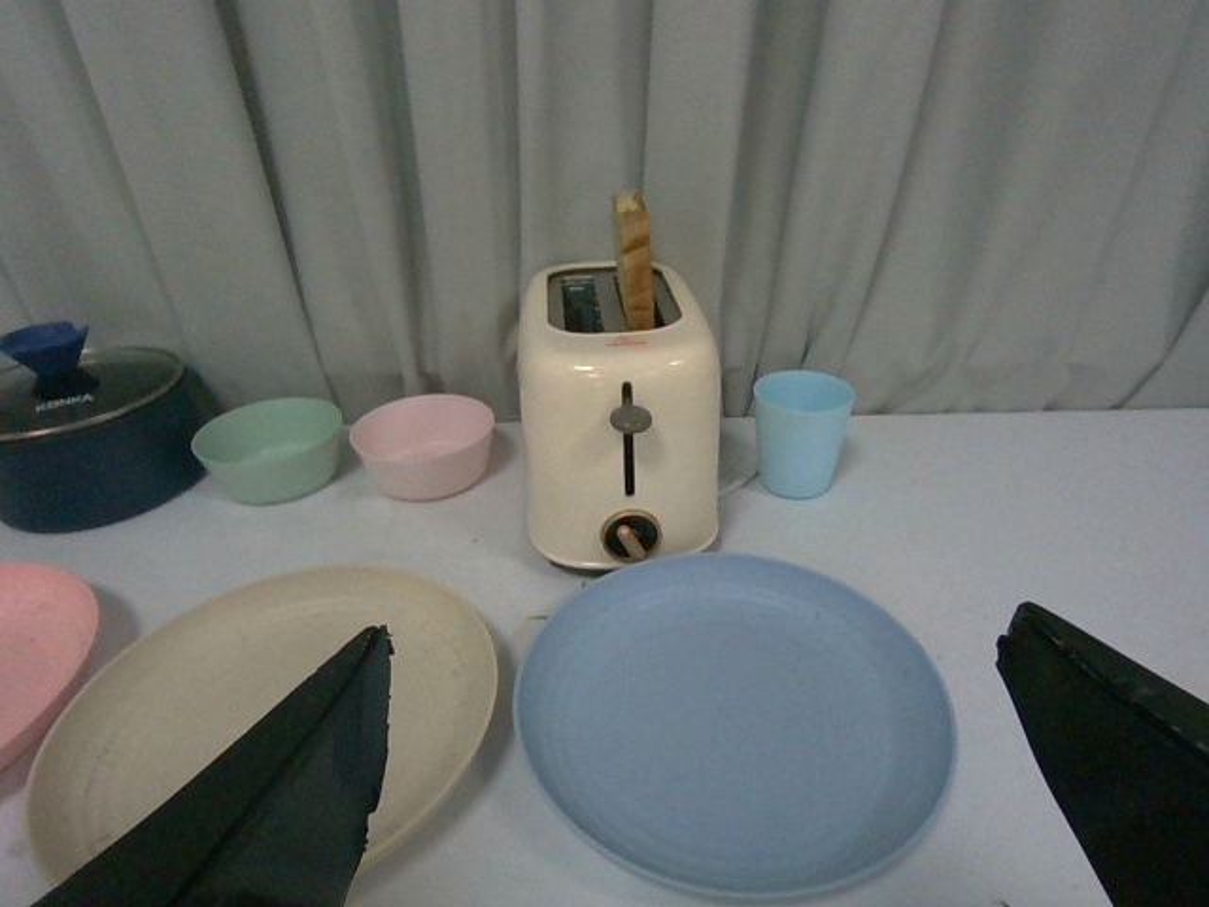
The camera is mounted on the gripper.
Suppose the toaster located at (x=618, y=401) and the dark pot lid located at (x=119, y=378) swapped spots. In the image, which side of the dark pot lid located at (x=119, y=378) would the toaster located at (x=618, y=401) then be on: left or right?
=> Left.
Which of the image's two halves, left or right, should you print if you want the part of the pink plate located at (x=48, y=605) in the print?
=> Left.
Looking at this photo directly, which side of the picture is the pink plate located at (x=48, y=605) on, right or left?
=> Left.
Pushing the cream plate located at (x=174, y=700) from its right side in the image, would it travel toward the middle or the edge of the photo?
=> The edge.
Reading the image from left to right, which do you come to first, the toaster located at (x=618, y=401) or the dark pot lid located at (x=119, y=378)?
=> The dark pot lid.
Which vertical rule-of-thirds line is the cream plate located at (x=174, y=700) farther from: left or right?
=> Right.
